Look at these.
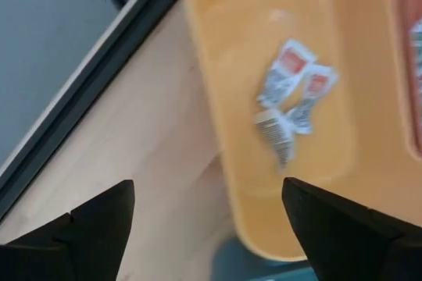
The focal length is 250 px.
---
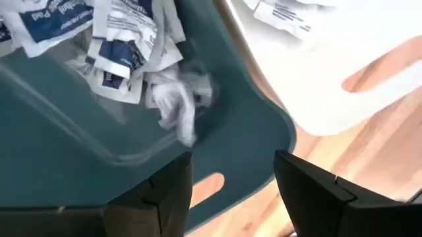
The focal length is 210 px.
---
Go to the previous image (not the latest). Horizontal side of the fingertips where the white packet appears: right
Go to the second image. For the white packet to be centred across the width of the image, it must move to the right.
